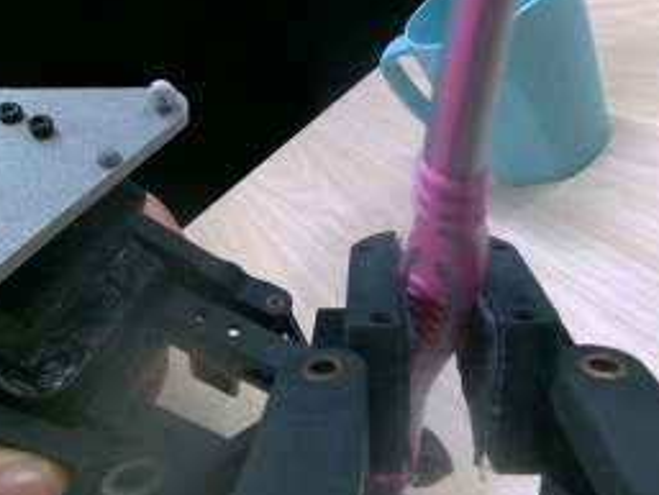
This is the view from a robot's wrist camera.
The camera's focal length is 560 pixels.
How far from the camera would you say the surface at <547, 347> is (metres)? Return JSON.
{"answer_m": 0.074}

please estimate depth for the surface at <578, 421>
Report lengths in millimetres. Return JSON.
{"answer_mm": 62}

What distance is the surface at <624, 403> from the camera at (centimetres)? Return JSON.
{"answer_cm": 6.1}

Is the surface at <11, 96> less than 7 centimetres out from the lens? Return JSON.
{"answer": false}

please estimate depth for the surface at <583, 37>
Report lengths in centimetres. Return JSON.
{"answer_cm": 25.3}

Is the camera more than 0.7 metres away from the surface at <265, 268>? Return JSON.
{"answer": false}

